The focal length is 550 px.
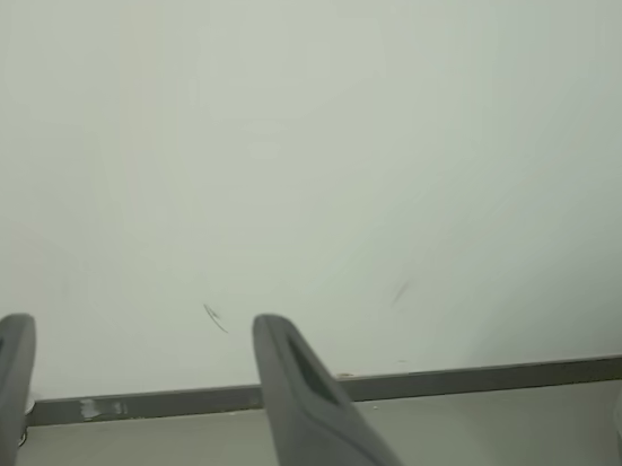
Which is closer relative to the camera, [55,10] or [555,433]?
[55,10]

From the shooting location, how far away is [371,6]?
2.270 ft

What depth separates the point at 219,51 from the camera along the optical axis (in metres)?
0.668

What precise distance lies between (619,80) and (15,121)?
2.468 feet

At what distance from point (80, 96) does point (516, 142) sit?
0.559m

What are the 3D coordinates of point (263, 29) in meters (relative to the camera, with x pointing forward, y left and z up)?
(0.673, 0.057, 0.237)

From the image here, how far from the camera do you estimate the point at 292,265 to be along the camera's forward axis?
79.9cm

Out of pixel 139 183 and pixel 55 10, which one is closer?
pixel 55 10

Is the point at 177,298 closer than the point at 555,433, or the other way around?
the point at 177,298

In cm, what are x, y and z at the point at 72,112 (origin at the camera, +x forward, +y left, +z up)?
(64.7, 29.0, 15.4)

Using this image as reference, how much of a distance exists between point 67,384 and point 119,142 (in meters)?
0.395

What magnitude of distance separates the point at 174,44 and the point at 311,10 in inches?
6.36

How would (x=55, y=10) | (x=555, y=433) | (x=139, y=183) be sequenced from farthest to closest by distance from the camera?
1. (x=555, y=433)
2. (x=139, y=183)
3. (x=55, y=10)

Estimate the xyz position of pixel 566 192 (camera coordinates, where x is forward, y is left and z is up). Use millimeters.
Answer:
(851, -334, 50)

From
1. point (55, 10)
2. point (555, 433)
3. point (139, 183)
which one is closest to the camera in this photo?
point (55, 10)

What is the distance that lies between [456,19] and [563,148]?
23.2 cm

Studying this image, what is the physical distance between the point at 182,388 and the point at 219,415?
7.6 cm

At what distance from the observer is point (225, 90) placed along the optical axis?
68.6 centimetres

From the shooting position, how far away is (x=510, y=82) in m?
0.768

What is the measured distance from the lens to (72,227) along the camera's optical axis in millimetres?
697

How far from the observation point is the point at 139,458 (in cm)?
75.3

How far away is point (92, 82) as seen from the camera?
0.641 metres

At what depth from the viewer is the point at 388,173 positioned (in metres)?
0.779
